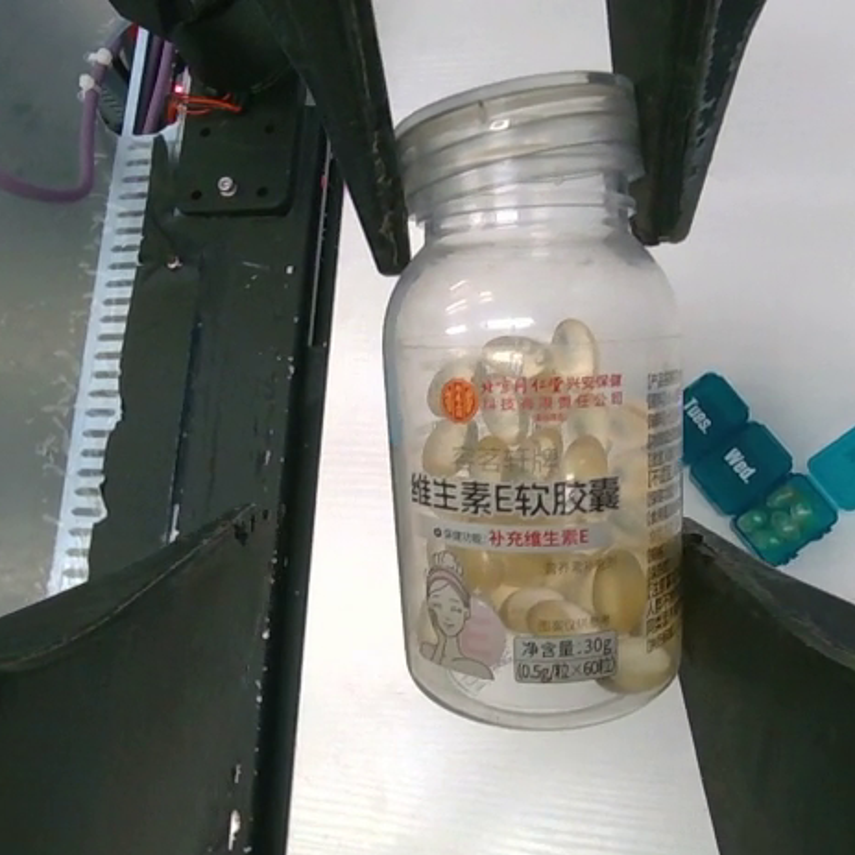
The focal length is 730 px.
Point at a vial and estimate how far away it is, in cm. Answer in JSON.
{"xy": [534, 333], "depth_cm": 10.4}
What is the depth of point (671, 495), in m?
0.118
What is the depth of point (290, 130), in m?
0.409
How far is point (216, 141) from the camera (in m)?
0.416
